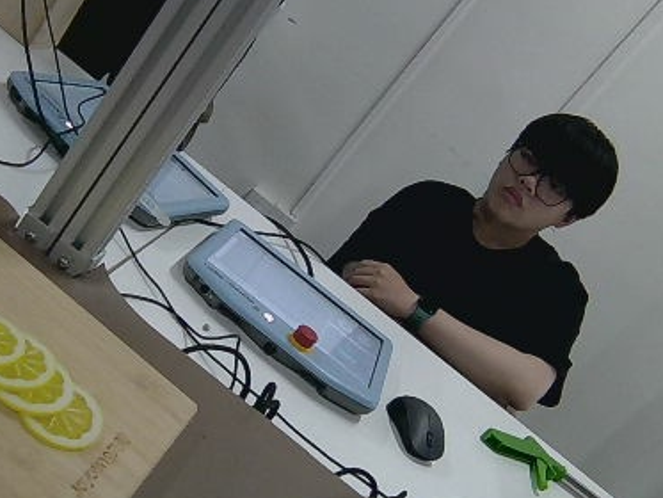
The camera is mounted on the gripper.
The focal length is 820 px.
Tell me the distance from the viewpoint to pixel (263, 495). Its depth is about 597 mm.
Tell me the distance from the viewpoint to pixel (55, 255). Its depth is about 632 mm.
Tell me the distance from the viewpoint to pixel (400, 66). Its depth is about 2430 mm.
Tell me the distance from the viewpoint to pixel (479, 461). Its depth is about 1154 mm.
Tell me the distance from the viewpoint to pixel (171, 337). Its depth is about 879 mm.
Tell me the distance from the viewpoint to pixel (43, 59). Its depth is about 1240 mm.
